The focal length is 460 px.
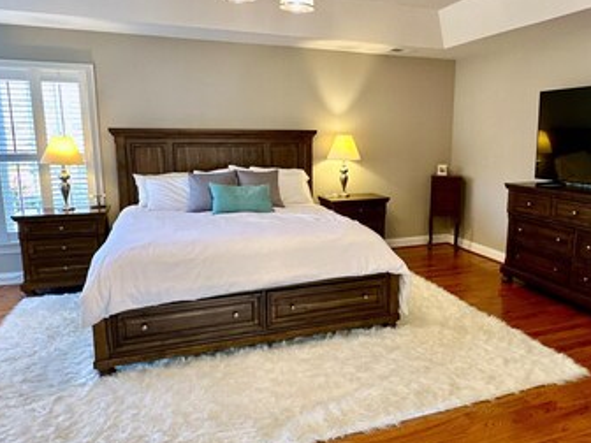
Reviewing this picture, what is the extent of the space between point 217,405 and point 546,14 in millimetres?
3737

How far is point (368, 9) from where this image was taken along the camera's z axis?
4555 mm

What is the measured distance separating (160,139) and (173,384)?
2.80 metres

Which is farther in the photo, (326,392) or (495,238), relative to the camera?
(495,238)

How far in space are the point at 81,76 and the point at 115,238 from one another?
83.1 inches

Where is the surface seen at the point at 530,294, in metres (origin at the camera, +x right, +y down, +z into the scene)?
(2.16, 0.67, 4.06)

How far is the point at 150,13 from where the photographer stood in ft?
13.5

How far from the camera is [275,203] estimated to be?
14.8 ft

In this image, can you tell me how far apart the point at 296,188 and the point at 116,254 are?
220cm

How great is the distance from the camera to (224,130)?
499 centimetres

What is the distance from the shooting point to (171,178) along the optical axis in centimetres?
451

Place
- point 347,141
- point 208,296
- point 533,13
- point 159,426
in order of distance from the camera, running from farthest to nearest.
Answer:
point 347,141 > point 533,13 > point 208,296 > point 159,426

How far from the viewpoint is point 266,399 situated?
8.39ft

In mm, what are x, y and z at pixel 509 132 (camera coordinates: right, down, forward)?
(2404, -994, 4955)

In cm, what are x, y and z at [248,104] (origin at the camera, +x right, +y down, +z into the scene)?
(-48, -127, 509)

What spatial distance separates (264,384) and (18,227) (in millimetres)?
2886

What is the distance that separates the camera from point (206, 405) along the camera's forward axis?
2531 millimetres

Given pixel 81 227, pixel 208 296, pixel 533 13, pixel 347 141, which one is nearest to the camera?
pixel 208 296

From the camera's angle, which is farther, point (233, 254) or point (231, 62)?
point (231, 62)

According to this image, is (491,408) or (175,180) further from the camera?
(175,180)

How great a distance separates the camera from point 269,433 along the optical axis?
2.29 meters

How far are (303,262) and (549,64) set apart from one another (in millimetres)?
3342

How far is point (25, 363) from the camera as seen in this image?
309cm
